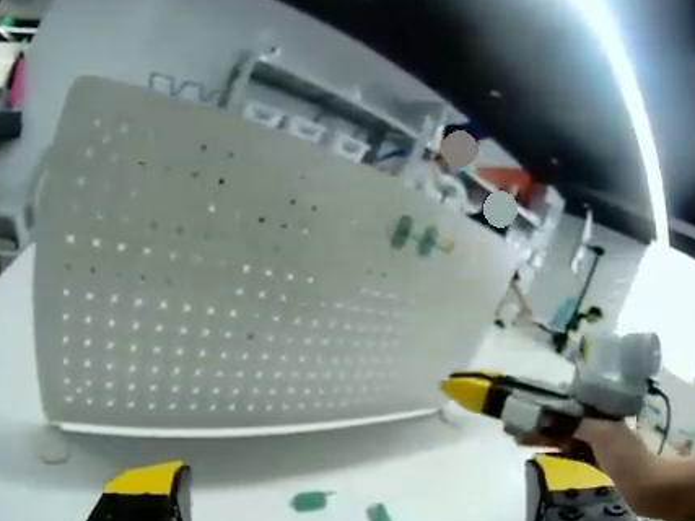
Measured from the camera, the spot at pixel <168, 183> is 27.3 centimeters away.
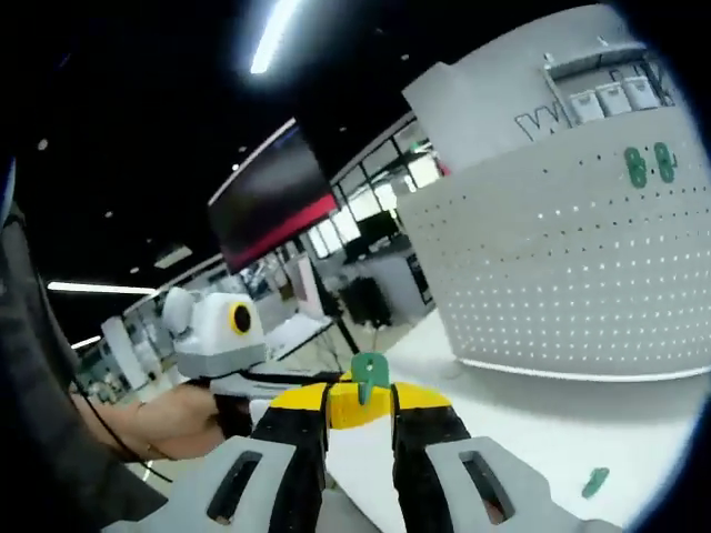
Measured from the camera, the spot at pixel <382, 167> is 418.3 centimeters away.
